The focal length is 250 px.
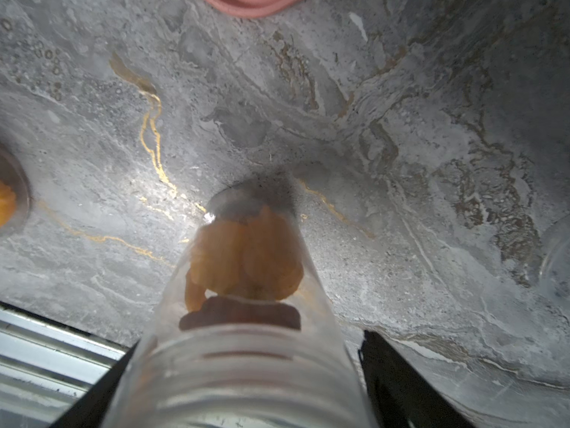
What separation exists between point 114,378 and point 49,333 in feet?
0.527

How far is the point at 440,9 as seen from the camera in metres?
0.132

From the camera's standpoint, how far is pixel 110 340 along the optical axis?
0.581 ft

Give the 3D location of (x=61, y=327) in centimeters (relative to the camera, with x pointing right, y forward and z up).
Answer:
(-16.0, 16.9, -7.5)

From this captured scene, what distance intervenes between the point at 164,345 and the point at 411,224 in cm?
15.8

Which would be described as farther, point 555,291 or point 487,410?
point 487,410

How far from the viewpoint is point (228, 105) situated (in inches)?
5.28

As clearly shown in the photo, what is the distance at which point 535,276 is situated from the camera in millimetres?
197

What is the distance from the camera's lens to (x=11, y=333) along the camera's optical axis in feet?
0.537

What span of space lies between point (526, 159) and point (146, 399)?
8.71 inches

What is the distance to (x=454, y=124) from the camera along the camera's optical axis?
0.153 meters

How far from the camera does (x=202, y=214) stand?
6.01 inches

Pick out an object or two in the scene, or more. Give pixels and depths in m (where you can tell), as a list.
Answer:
- jar [244, 374]
- table [421, 121]: 0.150 m
- cookies [249, 257]

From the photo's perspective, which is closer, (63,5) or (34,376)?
(63,5)

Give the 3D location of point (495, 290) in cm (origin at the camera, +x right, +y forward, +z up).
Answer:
(15.0, 19.8, -5.1)

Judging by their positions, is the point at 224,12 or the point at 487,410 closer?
the point at 224,12

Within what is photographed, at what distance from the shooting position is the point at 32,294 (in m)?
0.158

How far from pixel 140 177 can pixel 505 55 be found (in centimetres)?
21.1
